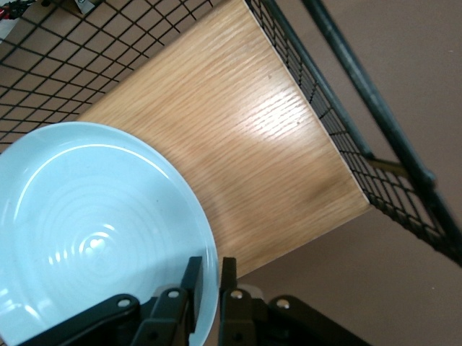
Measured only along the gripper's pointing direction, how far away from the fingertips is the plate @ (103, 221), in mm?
Roughly 32 mm ahead of the tips.
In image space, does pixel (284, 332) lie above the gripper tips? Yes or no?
No.
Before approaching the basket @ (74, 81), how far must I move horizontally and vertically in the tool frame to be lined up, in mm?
Go 199 mm to the left and 159 mm up.
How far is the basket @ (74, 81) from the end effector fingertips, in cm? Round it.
Approximately 34 cm.
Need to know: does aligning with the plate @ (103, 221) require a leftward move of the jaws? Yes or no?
yes
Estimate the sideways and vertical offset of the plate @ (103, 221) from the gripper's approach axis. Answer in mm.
The sideways and vertical offset from the gripper's axis to the plate @ (103, 221) is 78 mm to the left and 23 mm up.
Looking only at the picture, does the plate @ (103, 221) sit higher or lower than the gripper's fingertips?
In the picture, the plate @ (103, 221) appears higher than the gripper's fingertips.
